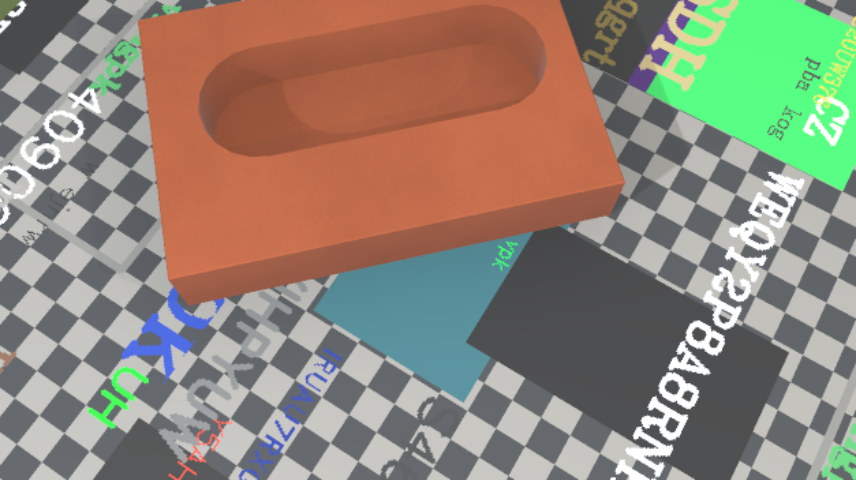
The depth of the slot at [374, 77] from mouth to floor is 25 mm.
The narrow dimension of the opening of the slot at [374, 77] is 45 mm.
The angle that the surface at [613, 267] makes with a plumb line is 90 deg.
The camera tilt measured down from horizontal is 68 deg.
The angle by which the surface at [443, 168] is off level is 0 deg.
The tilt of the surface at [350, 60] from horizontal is 89 deg.
